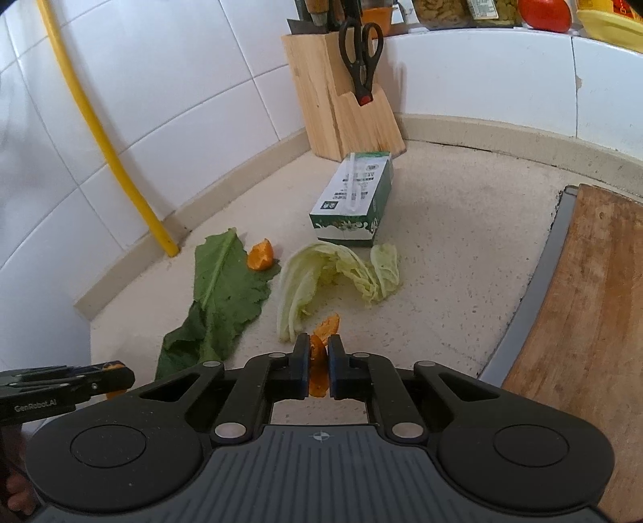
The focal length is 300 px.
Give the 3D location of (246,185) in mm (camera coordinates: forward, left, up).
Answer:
(481, 124, 150)

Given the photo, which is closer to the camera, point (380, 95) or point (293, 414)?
point (293, 414)

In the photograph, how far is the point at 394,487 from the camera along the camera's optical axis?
40mm

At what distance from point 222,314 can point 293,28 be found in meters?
0.37

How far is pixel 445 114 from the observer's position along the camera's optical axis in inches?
14.34

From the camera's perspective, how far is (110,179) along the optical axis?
0.35m

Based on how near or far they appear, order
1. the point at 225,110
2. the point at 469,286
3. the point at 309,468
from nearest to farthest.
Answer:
the point at 309,468
the point at 469,286
the point at 225,110

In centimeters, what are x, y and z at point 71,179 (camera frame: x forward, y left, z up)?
(30.5, 35.6, 13.6)

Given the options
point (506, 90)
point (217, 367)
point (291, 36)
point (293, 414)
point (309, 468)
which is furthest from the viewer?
point (291, 36)

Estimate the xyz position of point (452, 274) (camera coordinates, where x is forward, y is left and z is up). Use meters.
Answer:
(0.221, -0.104, 0.001)

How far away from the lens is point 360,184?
11.28 inches

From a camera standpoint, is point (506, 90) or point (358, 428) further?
point (506, 90)

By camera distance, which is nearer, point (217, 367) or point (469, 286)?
point (217, 367)

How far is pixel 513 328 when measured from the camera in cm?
16.5

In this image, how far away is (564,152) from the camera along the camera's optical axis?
0.25 metres

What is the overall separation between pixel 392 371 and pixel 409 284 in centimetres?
15.5

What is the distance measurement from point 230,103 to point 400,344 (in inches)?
17.49

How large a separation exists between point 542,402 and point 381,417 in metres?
0.12

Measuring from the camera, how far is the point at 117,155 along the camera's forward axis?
339 millimetres

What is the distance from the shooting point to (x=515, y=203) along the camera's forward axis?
25.2 centimetres

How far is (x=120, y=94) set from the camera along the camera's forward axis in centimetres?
30.3

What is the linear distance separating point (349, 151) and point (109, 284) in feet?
1.35

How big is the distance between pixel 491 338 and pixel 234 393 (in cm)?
16.9
